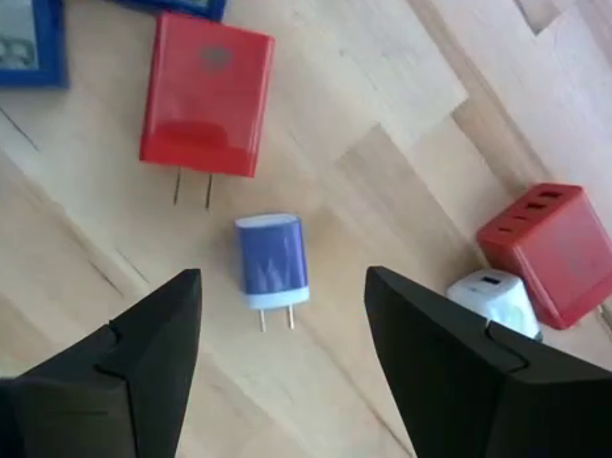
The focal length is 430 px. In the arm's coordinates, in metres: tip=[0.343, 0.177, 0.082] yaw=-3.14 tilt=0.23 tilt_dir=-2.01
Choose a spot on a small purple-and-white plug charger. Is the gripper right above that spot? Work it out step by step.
Small purple-and-white plug charger: at (271, 264)
Where the gripper would land: (263, 241)
Error right in the picture ≈ 0.003 m
Error up in the picture ≈ -0.009 m
Picture right, in the arm's axes = (cos(yaw), sin(yaw)) = (cos(-3.14), sin(-3.14)) = (-1.000, -0.002)
Picture up, in the arm's axes = (-sin(yaw), cos(yaw)) = (0.002, -1.000)
Move = error right × picture right + error up × picture up = 0.003 × (-1.000, -0.002) + (-0.009) × (0.002, -1.000) = (-0.003, 0.009) m
Goal = tip + move = (0.343, 0.177) + (-0.003, 0.009) = (0.340, 0.186) m
Distance to move = √((-0.003)² + 0.009²) = 0.009 m
Lined up (within 0.02 m)? 0.009 < 0.02, so yes
